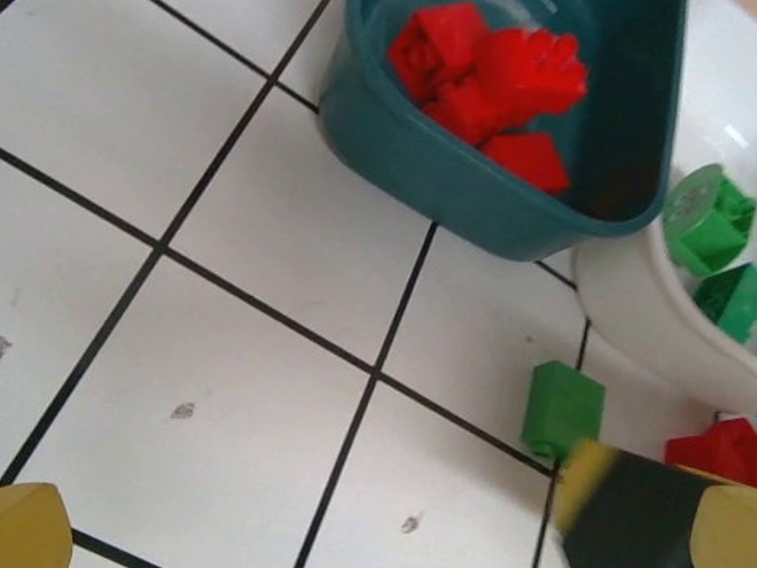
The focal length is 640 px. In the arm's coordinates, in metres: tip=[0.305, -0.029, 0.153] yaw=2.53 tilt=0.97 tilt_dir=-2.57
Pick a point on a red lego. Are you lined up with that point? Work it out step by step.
Red lego: pixel (429, 55)
Going straight down, the gripper lands at: (169, 540)
Gap right in the picture ≈ 0.087 m
Gap up in the picture ≈ 0.215 m
Picture right, in the arm's axes = (cos(yaw), sin(yaw)) = (cos(2.53), sin(2.53)) = (-0.819, 0.574)
Picture up, in the arm's axes = (-sin(yaw), cos(yaw)) = (-0.574, -0.819)
Move = gap right × picture right + gap up × picture up = 0.087 × (-0.819, 0.574) + 0.215 × (-0.574, -0.819) = (-0.195, -0.126) m
Target = tip + move = (0.305, -0.029) + (-0.195, -0.126) = (0.110, -0.155) m
Distance to move = √((-0.195)² + (-0.126)²) = 0.232 m
Lined up (within 0.02 m)? 0.232 ≥ 0.02, so no
